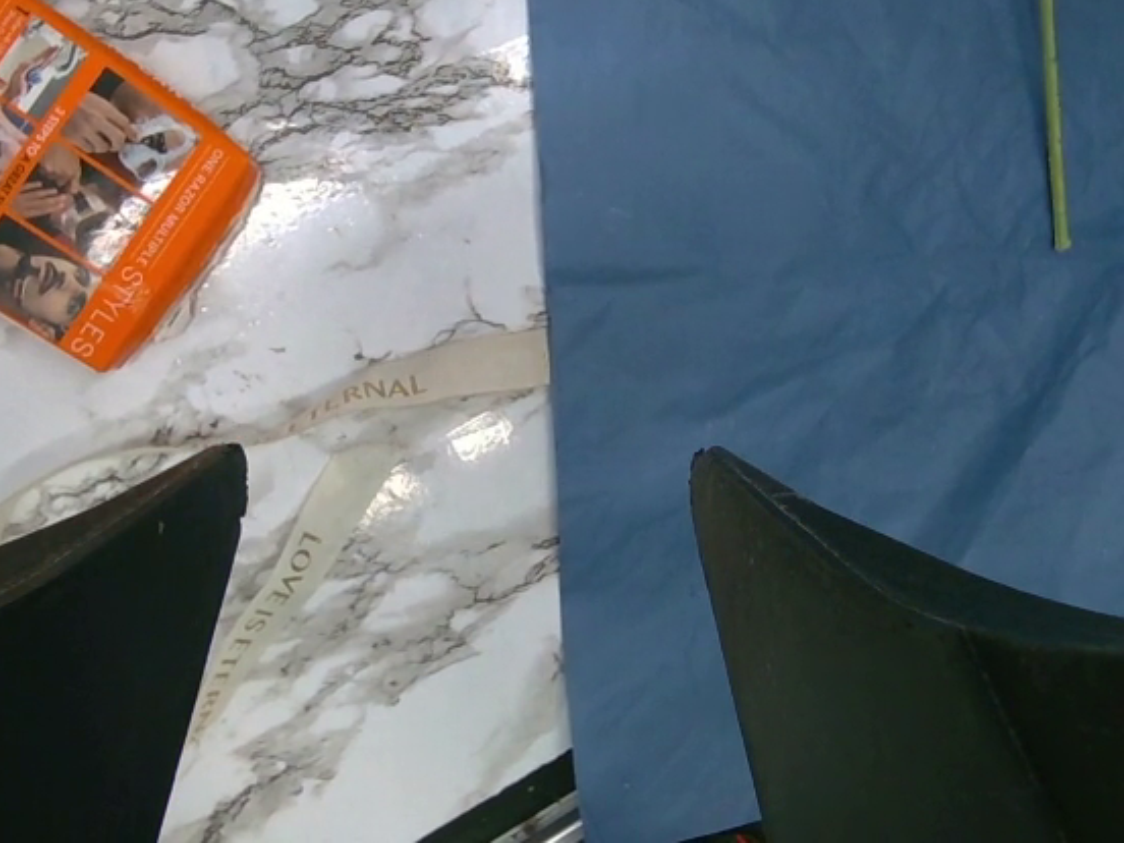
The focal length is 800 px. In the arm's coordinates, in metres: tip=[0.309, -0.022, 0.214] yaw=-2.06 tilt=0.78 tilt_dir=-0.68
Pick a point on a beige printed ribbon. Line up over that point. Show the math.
Beige printed ribbon: pixel (495, 363)
Going straight down, the gripper lands at: (400, 356)
Error right in the picture ≈ 0.042 m
Error up in the picture ≈ -0.004 m
Picture right, in the arm's axes = (cos(yaw), sin(yaw)) = (cos(-2.06), sin(-2.06)) = (-0.470, -0.883)
Picture up, in the arm's axes = (-sin(yaw), cos(yaw)) = (0.883, -0.470)
Move = error right · picture right + error up · picture up = 0.042 · (-0.470, -0.883) + (-0.004) · (0.883, -0.470) = (-0.023, -0.035) m
New position = tip + move = (0.309, -0.022) + (-0.023, -0.035) = (0.286, -0.057) m
Length of the move = √((-0.023)² + (-0.035)²) = 0.042 m
Lined up to begin with (within 0.02 m)? 0.042 ≥ 0.02, so no
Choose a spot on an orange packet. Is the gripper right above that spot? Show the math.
Orange packet: pixel (15, 155)
Going straight down, the gripper lands at: (400, 356)
Error right in the picture ≈ -0.136 m
Error up in the picture ≈ 0.078 m
Picture right, in the arm's axes = (cos(yaw), sin(yaw)) = (cos(-2.06), sin(-2.06)) = (-0.470, -0.883)
Picture up, in the arm's axes = (-sin(yaw), cos(yaw)) = (0.883, -0.470)
Move = error right · picture right + error up · picture up = -0.136 · (-0.470, -0.883) + 0.078 · (0.883, -0.470) = (0.133, 0.083) m
New position = tip + move = (0.309, -0.022) + (0.133, 0.083) = (0.442, 0.061) m
Length of the move = √(0.133² + 0.083²) = 0.157 m
Lined up (within 0.02 m)? 0.157 ≥ 0.02, so no
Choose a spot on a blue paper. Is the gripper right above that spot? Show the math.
Blue paper: pixel (807, 277)
Going straight down, the gripper lands at: (400, 356)
Error right in the picture ≈ 0.189 m
Error up in the picture ≈ 0.033 m
Picture right, in the arm's axes = (cos(yaw), sin(yaw)) = (cos(-2.06), sin(-2.06)) = (-0.470, -0.883)
Picture up, in the arm's axes = (-sin(yaw), cos(yaw)) = (0.883, -0.470)
Move = error right · picture right + error up · picture up = 0.189 · (-0.470, -0.883) + 0.033 · (0.883, -0.470) = (-0.060, -0.182) m
New position = tip + move = (0.309, -0.022) + (-0.060, -0.182) = (0.249, -0.204) m
Length of the move = √((-0.060)² + (-0.182)²) = 0.192 m
Lined up (within 0.02 m)? 0.192 ≥ 0.02, so no
